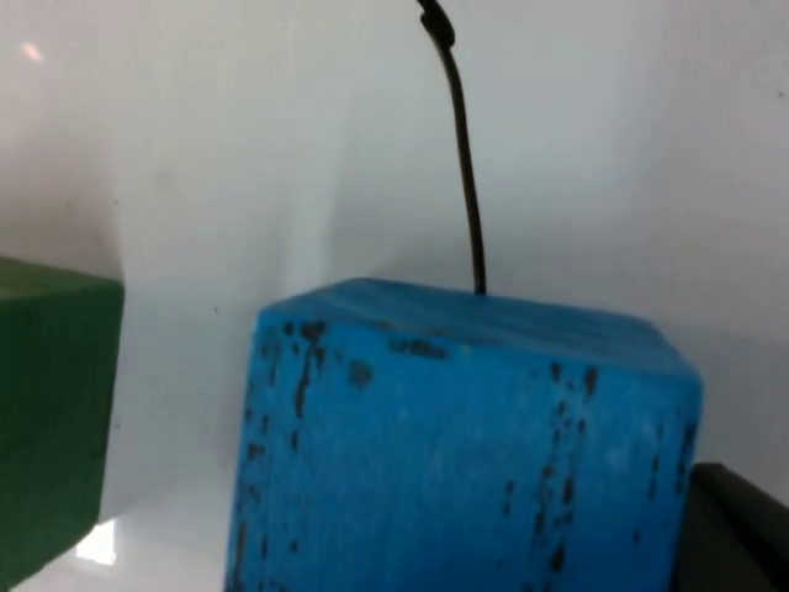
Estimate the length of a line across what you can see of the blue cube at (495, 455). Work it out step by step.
True size ≈ 5.0 cm
Edges: (243, 429), (688, 475)
Size in the image = √((688 - 243)² + (475 - 429)²) = 447 px
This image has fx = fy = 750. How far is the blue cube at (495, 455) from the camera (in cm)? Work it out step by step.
Distance = focal length × true size / size in the image = 750 × 5.0 / 447 = 8.4 cm
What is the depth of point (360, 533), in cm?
8.7
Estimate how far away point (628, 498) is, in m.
0.082
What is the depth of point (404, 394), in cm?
8.5
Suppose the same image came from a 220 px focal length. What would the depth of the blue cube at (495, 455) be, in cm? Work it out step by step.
Distance = focal length × true size / size in the image = 220 × 5.0 / 447 = 2.5 cm
